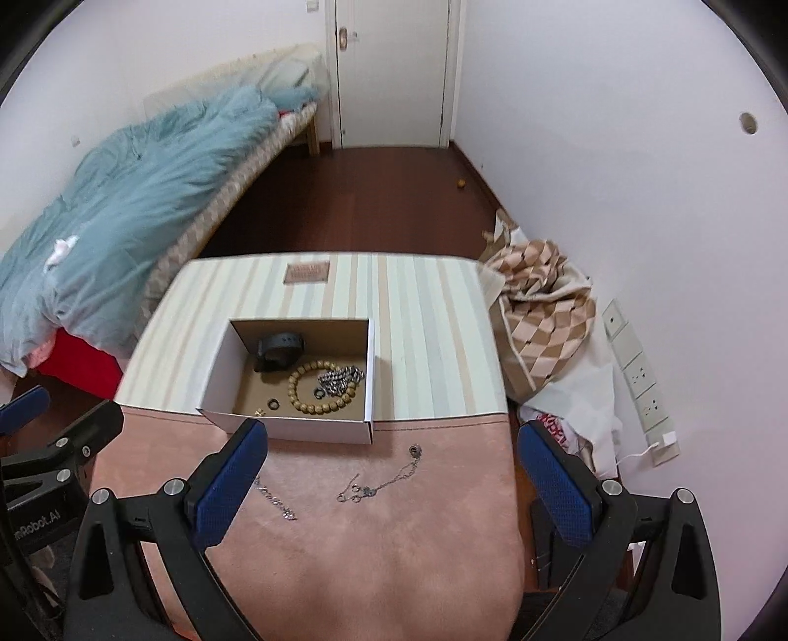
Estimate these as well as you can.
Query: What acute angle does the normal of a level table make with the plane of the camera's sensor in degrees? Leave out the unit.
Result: 50
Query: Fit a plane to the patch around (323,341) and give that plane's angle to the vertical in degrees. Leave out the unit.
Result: 4
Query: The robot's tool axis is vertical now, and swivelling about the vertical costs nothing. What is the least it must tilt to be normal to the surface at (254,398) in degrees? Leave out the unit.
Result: 0
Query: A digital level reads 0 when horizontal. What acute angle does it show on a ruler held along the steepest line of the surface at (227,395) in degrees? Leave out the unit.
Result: 88
